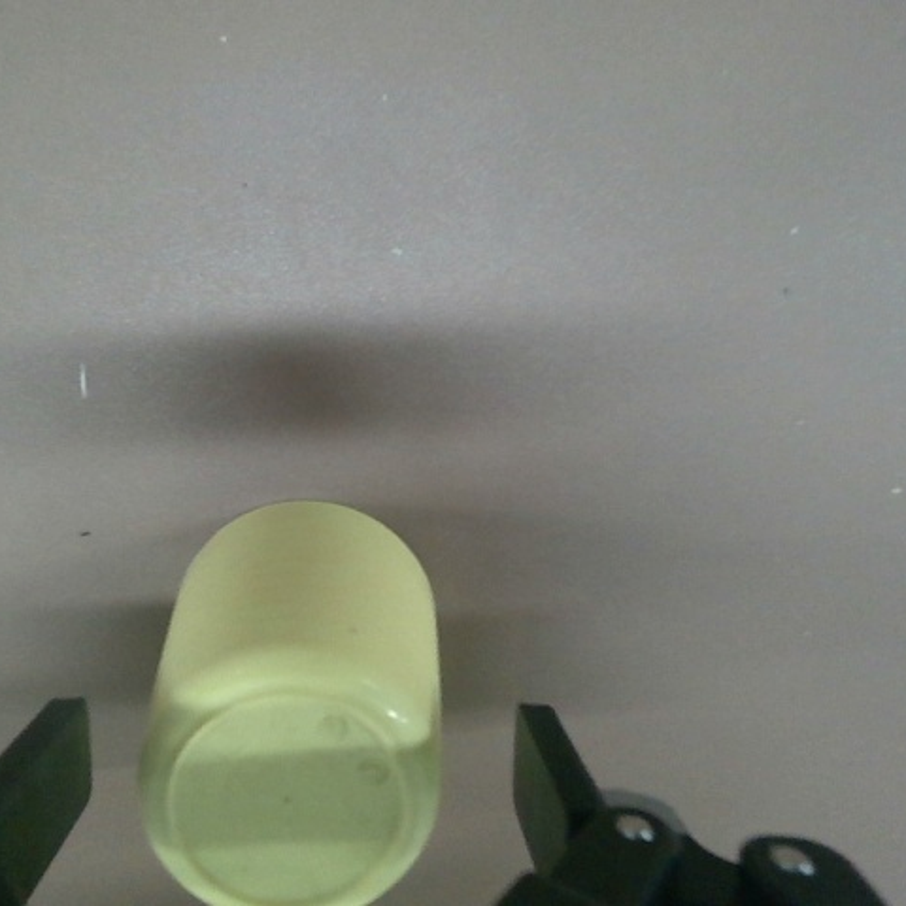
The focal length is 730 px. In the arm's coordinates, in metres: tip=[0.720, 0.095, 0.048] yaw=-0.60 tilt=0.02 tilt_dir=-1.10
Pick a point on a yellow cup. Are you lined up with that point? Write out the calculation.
Yellow cup: pixel (291, 763)
Spot straight below the gripper: (309, 721)
Error right in the image ≈ -0.002 m
Error up in the image ≈ 0.010 m, after correcting for the viewing angle (in raw pixels, the point is below the landing spot)
Image right, in the arm's axes = (cos(yaw), sin(yaw)) = (cos(-0.60), sin(-0.60)) = (0.825, -0.565)
Image up, in the arm's axes = (-sin(yaw), cos(yaw)) = (0.565, 0.825)
Move = error right × image right + error up × image up = -0.002 × (0.825, -0.565) + 0.010 × (0.565, 0.825) = (0.004, 0.009) m
Goal = tip + move = (0.720, 0.095) + (0.004, 0.009) = (0.724, 0.104) m
Length of the move = √(0.004² + 0.009²) = 0.010 m
Lined up (within 0.02 m)? 0.010 < 0.02, so yes
